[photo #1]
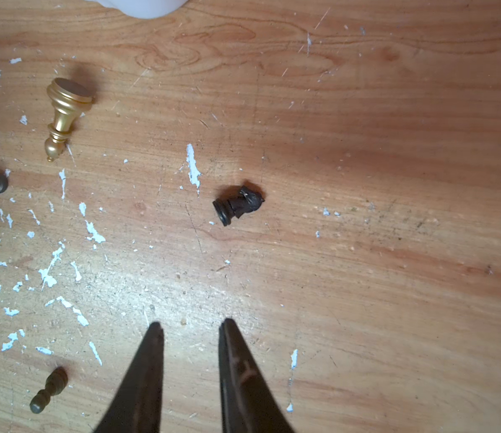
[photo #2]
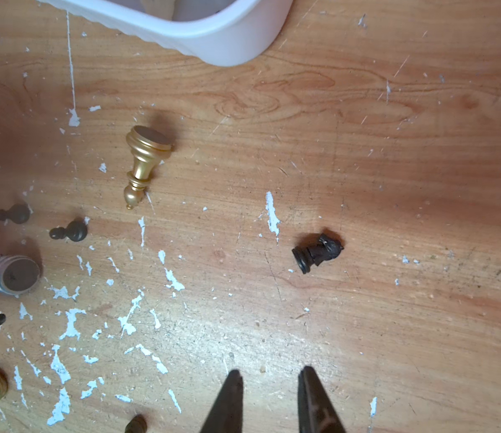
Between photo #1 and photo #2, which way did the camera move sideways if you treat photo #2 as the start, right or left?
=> right
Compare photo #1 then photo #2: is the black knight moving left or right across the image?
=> right
